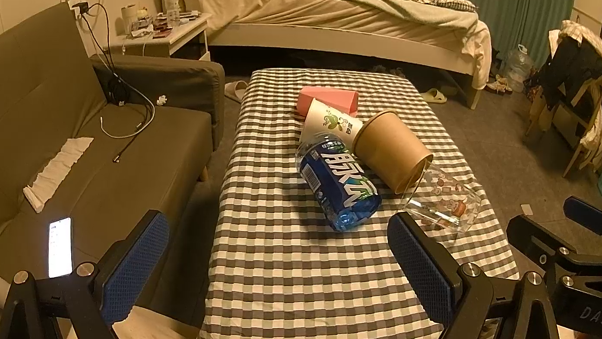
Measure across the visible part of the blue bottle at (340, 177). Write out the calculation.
Physical span: about 6.0 cm
Endpoints: (314, 194), (359, 165)
Span in the image = sqrt((359 - 314)^2 + (194 - 165)^2) = 54 px
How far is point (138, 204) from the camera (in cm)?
54.8
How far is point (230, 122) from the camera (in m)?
1.29
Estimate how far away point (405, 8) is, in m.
1.21
